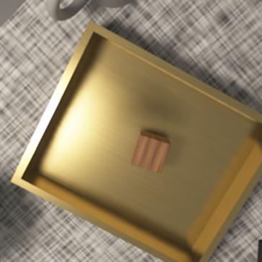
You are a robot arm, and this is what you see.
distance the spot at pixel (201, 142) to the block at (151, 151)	6 cm
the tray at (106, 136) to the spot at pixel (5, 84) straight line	12 cm
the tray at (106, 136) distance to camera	33 cm
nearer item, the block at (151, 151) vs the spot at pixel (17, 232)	the block at (151, 151)
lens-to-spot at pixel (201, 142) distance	33 cm
